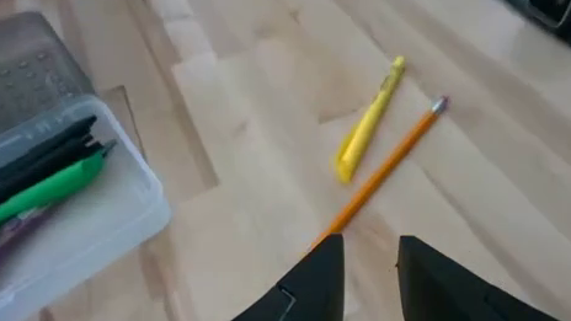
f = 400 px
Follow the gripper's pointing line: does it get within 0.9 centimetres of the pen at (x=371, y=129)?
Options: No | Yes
No
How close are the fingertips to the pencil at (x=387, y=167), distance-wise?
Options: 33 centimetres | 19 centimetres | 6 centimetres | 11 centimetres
19 centimetres
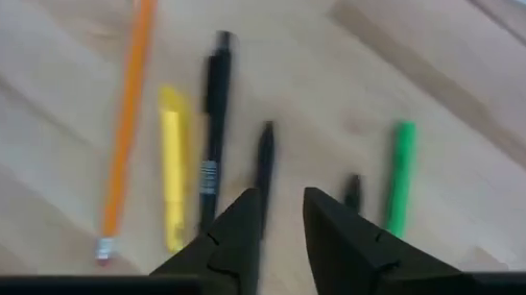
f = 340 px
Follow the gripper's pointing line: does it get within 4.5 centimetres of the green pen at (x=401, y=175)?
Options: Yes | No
No
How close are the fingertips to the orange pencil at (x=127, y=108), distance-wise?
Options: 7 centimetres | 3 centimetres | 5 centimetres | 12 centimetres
12 centimetres
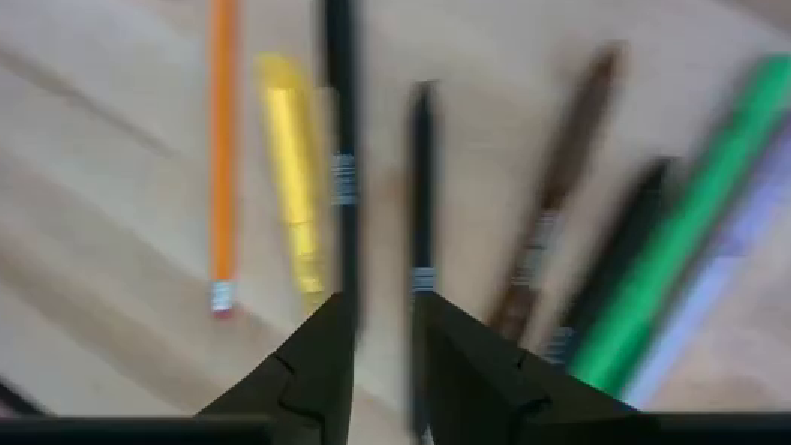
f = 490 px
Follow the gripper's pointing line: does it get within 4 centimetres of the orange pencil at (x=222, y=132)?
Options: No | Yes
No
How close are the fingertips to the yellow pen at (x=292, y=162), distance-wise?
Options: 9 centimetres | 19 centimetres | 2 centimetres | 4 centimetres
9 centimetres
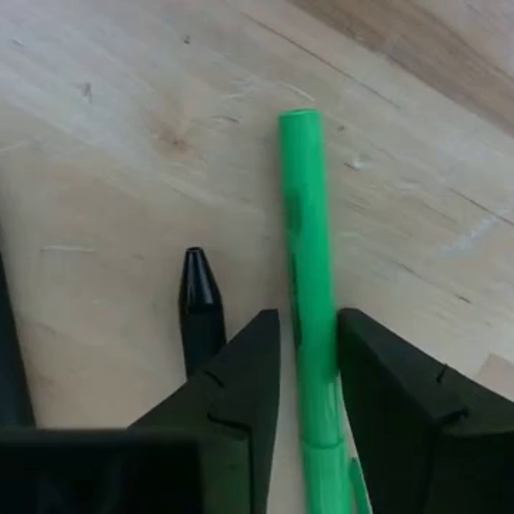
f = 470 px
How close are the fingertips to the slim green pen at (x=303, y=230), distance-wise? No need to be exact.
3 centimetres
